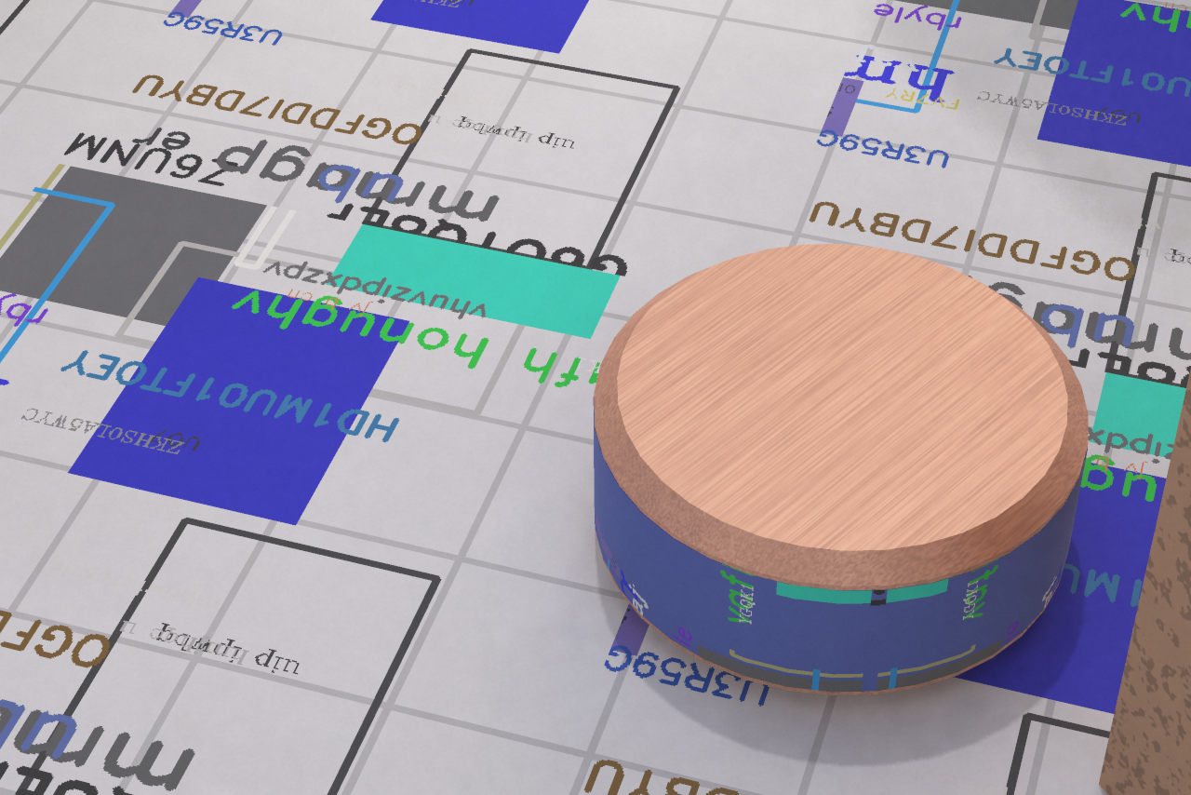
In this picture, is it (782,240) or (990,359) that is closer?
(990,359)

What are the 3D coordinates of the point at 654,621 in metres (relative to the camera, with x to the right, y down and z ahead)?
(0.010, 0.038, 0.414)

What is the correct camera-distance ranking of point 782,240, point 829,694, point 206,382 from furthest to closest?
point 782,240 → point 206,382 → point 829,694

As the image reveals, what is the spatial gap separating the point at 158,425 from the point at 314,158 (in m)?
0.086

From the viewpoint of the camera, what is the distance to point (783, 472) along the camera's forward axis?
39.9 cm

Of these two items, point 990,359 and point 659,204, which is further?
point 659,204

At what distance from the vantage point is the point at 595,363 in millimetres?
471

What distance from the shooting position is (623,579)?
1.370ft

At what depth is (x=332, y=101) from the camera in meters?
0.534

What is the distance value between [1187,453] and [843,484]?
0.071 metres

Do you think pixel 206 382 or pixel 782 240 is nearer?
pixel 206 382

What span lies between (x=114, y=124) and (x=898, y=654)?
0.226 metres

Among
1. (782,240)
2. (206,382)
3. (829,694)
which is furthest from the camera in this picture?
(782,240)

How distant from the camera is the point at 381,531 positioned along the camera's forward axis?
43.8 cm

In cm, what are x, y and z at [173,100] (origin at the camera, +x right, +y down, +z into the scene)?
(-9.3, -6.6, 53.5)

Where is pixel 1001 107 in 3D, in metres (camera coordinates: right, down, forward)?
(0.089, -0.064, 0.531)

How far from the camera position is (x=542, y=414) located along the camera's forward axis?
1.511ft

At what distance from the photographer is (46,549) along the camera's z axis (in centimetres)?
43.5

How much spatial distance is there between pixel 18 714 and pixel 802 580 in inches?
5.29

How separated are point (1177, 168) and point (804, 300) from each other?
12.5 centimetres

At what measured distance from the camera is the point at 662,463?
401 millimetres

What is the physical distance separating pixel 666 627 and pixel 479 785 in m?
0.042

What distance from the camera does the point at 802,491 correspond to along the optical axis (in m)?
0.396
